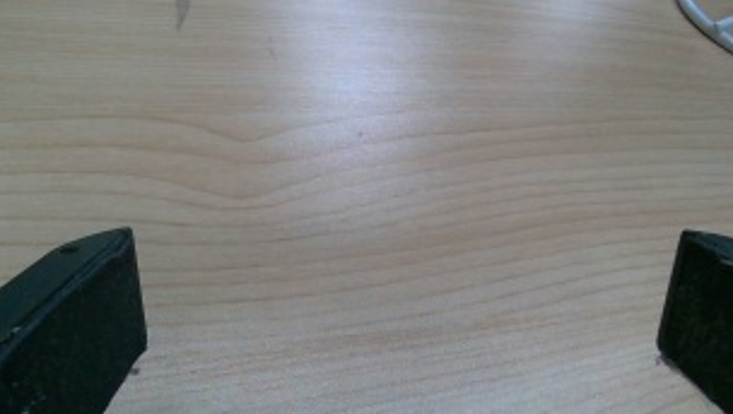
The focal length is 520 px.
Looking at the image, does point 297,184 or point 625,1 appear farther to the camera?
point 625,1

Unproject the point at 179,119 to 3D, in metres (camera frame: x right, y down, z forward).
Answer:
(-0.061, -0.028, 0.168)

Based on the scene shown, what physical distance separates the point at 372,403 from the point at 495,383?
31 millimetres

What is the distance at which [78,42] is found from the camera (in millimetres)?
186

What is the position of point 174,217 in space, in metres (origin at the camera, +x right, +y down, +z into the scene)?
(-0.052, 0.003, 0.140)

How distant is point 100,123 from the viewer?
160mm

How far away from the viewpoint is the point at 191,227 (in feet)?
0.457

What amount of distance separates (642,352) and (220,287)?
111 mm

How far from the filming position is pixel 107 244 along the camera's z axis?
0.079 m

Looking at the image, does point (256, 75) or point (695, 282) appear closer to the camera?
point (695, 282)

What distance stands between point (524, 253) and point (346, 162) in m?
0.061

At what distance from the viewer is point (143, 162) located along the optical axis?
15.2 cm

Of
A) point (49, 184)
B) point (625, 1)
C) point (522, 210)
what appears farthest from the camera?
point (625, 1)

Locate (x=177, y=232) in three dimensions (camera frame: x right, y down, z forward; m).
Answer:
(-0.051, 0.007, 0.137)

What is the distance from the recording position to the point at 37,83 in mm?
168

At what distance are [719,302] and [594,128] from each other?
141mm

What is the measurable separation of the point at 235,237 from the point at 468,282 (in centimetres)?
6.5

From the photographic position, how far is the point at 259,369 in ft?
0.379

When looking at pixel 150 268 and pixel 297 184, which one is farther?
pixel 297 184

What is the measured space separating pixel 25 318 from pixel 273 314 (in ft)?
0.232

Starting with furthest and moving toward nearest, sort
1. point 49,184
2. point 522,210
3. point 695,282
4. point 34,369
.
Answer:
1. point 522,210
2. point 49,184
3. point 695,282
4. point 34,369

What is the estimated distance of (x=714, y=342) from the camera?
0.077m

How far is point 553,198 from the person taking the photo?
0.174 metres
